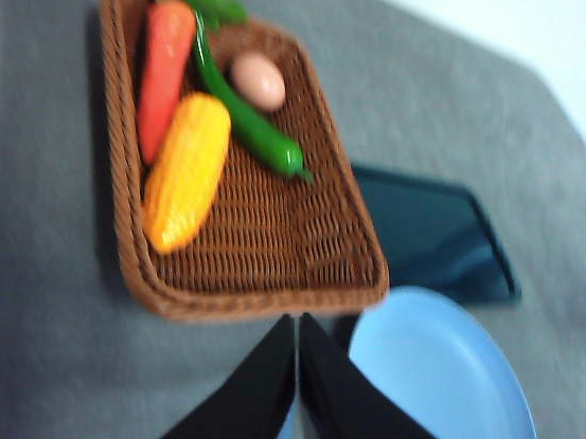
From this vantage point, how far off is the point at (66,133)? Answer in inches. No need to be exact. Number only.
14

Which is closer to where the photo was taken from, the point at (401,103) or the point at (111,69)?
point at (111,69)

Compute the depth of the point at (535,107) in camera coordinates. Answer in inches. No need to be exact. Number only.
39

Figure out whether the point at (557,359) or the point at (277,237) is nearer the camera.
point at (277,237)

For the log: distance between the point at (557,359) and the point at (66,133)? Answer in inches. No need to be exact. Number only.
22

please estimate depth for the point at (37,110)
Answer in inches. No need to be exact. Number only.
14

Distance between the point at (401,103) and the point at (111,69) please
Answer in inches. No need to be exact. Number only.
18

